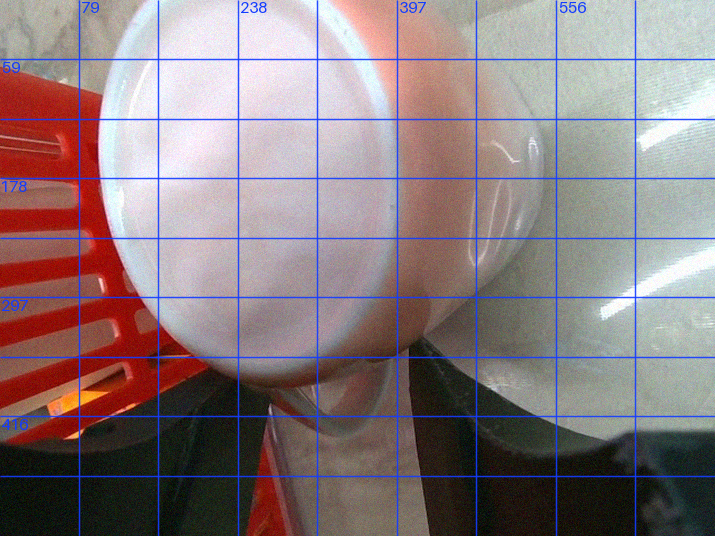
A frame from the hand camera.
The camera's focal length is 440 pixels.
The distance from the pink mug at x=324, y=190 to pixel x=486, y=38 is 0.090 m.
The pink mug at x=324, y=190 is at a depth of 0.081 m.
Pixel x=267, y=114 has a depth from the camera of 0.082 m.
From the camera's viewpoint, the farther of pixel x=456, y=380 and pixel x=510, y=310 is pixel x=510, y=310.
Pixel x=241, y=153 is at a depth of 0.085 m.
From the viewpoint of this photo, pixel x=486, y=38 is 0.133 m away.
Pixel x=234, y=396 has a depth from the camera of 0.095 m.
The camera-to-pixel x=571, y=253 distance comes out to 0.136 m.
